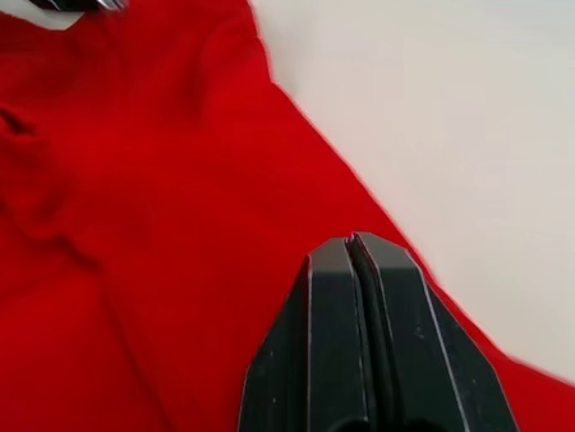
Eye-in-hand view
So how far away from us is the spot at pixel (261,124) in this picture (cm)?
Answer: 19.3 cm
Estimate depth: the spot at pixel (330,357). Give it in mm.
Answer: 62 mm
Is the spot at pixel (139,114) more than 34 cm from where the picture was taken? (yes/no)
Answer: no
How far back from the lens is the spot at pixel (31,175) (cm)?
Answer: 16.5 cm
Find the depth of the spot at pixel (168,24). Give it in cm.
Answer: 22.8 cm
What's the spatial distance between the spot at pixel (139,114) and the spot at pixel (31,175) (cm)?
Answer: 4.9 cm
